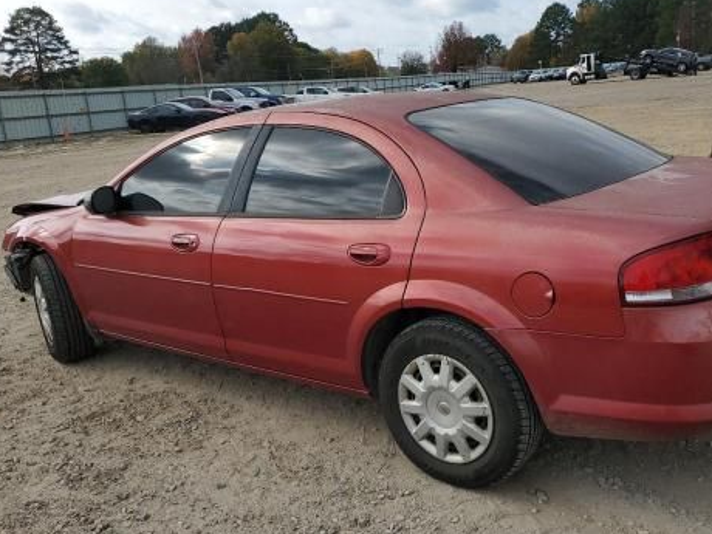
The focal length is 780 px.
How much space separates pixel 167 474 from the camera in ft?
11.7

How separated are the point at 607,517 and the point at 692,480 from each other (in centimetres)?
45

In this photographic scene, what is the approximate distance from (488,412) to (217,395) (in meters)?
1.95

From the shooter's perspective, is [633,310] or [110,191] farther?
[110,191]

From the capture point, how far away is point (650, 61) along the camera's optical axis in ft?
177

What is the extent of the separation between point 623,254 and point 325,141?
155cm

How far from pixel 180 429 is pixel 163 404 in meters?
0.38

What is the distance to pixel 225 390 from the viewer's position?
447 cm

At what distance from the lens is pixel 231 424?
4.02m

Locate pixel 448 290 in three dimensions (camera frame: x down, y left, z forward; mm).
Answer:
(89, -353, 2958)

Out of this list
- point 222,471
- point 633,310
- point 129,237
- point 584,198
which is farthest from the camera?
point 129,237

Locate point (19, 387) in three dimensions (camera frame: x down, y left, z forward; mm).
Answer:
(733, 2030, 4791)

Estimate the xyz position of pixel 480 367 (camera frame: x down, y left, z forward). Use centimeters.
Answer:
(38, -47, 291)

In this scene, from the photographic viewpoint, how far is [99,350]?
5.25 m

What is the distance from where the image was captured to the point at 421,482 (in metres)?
3.30

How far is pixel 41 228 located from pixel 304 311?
236cm

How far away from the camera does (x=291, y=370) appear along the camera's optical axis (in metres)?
3.70

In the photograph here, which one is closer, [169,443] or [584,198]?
[584,198]

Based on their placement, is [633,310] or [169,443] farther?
[169,443]

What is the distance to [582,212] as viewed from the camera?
2800mm

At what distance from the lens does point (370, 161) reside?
3395mm

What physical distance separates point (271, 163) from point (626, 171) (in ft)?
5.39

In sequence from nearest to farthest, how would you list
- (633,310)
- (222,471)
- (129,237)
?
(633,310), (222,471), (129,237)
